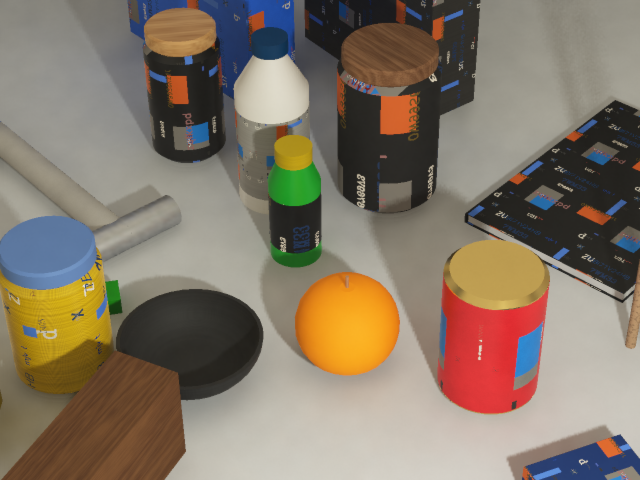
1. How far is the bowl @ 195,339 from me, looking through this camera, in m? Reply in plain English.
From the lens, the bowl @ 195,339 is about 1.094 m away.
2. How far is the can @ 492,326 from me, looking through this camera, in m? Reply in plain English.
From the lens, the can @ 492,326 is about 0.975 m away.
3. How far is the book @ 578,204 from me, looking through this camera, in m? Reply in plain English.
From the lens, the book @ 578,204 is about 1.211 m away.
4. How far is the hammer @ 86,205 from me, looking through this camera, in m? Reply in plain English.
From the lens, the hammer @ 86,205 is about 1.193 m away.
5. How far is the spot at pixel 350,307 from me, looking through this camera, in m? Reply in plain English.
From the lens, the spot at pixel 350,307 is about 1.024 m away.
